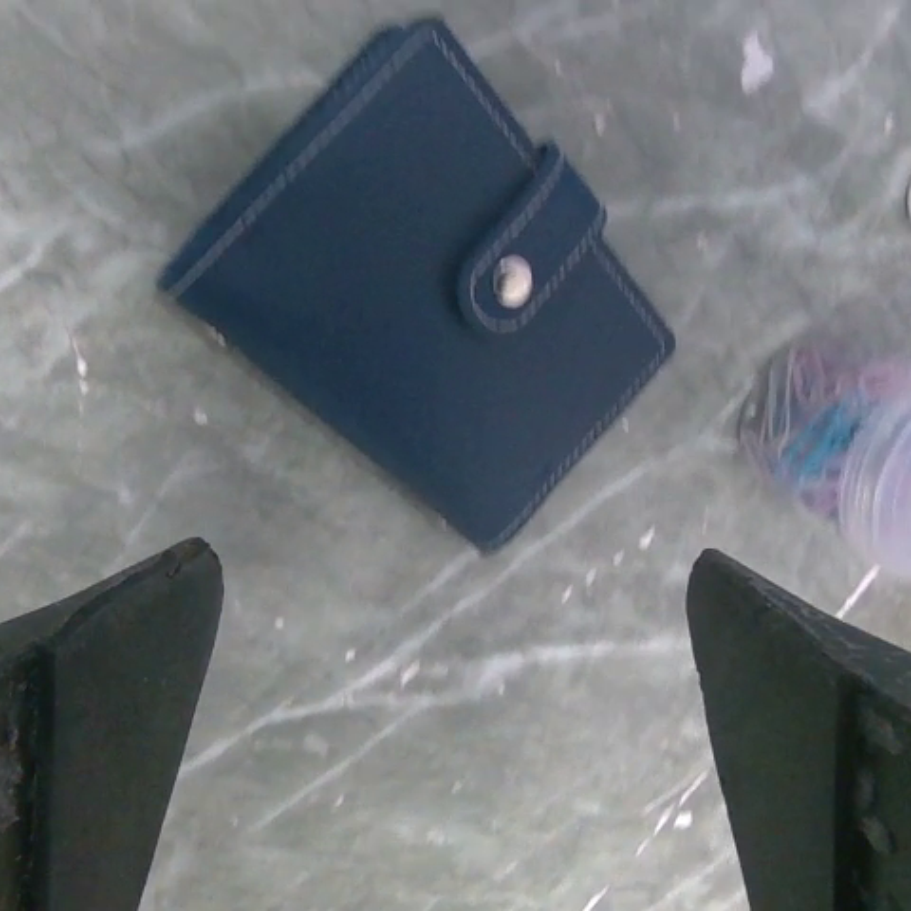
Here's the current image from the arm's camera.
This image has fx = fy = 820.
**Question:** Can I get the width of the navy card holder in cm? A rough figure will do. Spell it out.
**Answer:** Ten centimetres

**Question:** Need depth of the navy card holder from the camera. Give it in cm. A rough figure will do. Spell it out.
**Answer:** Eighteen centimetres

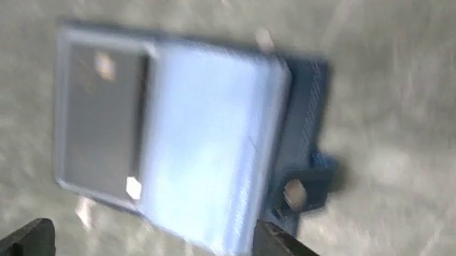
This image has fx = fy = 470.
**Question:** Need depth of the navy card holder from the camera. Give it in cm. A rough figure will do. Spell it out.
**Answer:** Twenty-three centimetres

